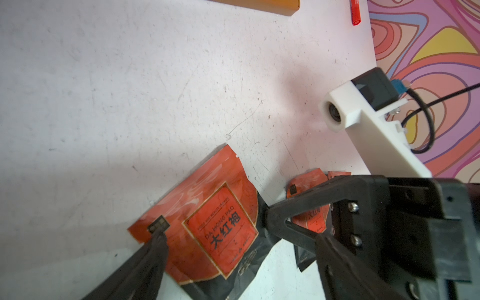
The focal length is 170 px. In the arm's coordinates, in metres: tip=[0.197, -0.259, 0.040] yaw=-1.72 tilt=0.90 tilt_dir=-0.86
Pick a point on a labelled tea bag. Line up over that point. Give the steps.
Labelled tea bag: at (221, 234)
Where the gripper would land: (217, 231)
Offset right in the picture ≈ 0.003 m
Offset up in the picture ≈ -0.003 m
Picture right, in the arm's axes = (cos(yaw), sin(yaw)) = (cos(-1.72), sin(-1.72)) = (-0.149, -0.989)
Picture up, in the arm's axes = (-sin(yaw), cos(yaw)) = (0.989, -0.149)
Move = offset right × picture right + offset up × picture up = 0.003 × (-0.149, -0.989) + (-0.003) × (0.989, -0.149) = (-0.003, -0.003) m
Target = tip + move = (0.197, -0.259) + (-0.003, -0.003) = (0.194, -0.262) m
Length of the move = √((-0.003)² + (-0.003)²) = 0.004 m
Lined up already (within 0.02 m)? 0.004 < 0.02, so yes
